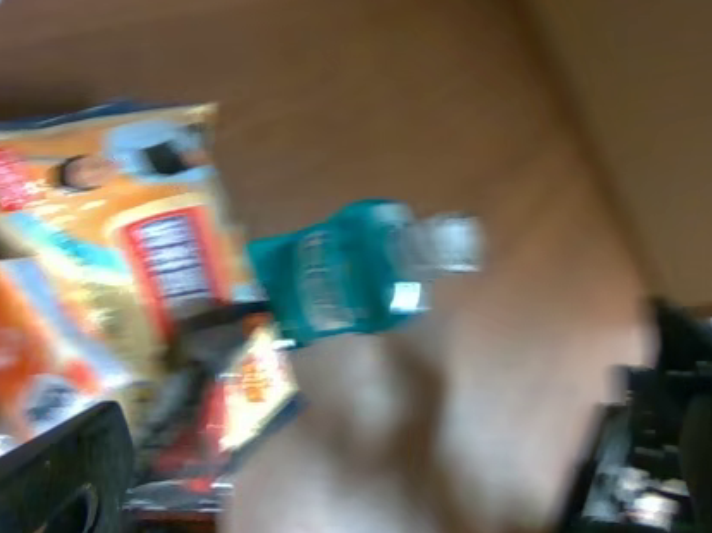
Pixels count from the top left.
Determine whether the gripper is lined up with the mouthwash bottle to a tolerance of 44 mm. (Y/N)
N
At what distance from the camera does the mouthwash bottle appear, in mm? A rough figure will do.
308 mm
